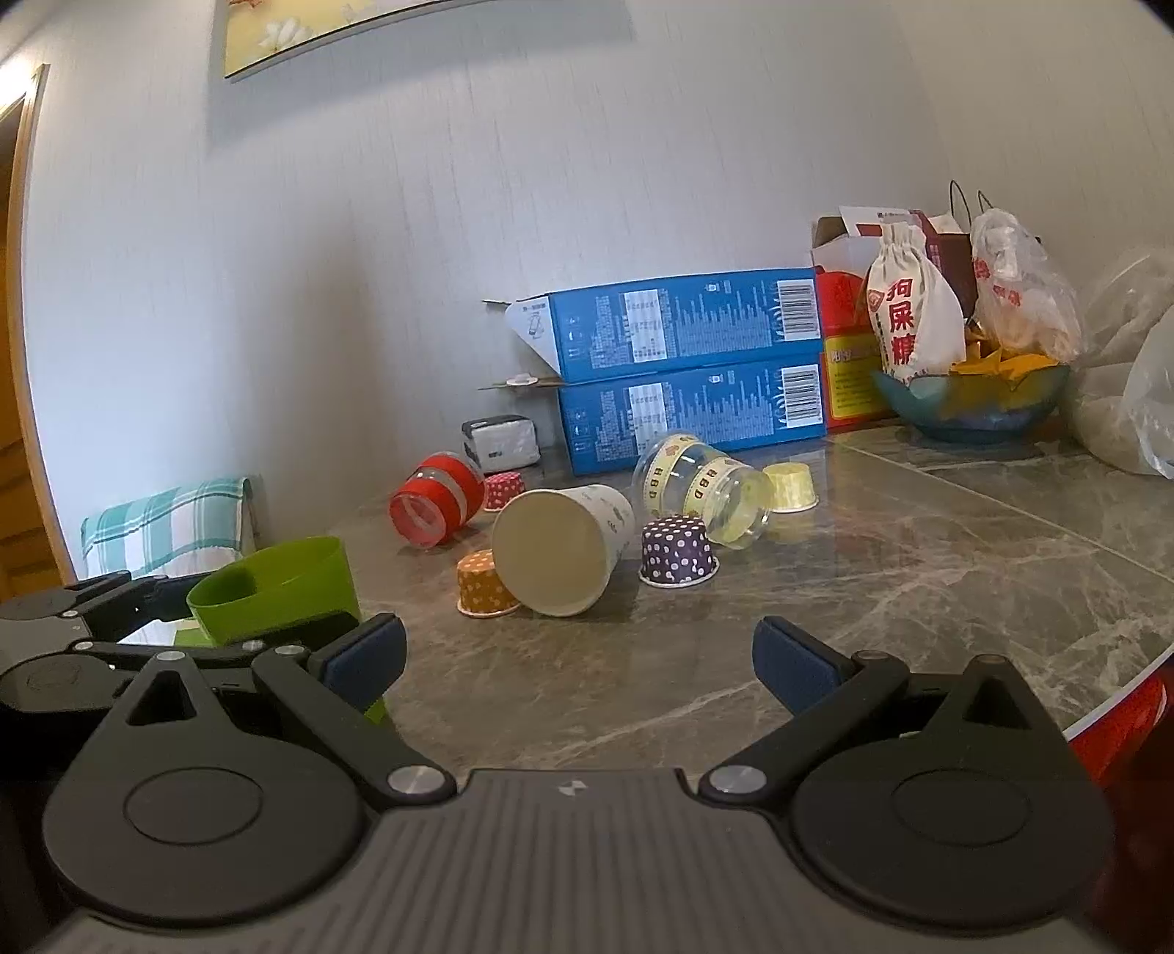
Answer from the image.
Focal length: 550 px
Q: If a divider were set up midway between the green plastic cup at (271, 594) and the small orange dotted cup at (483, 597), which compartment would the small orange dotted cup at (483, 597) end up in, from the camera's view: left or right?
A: Right
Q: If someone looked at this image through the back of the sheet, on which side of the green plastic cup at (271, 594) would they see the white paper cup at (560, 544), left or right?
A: Left
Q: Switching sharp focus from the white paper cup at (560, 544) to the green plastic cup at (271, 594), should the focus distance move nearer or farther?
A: Nearer
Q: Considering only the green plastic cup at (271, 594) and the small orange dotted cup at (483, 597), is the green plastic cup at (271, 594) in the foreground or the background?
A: The foreground
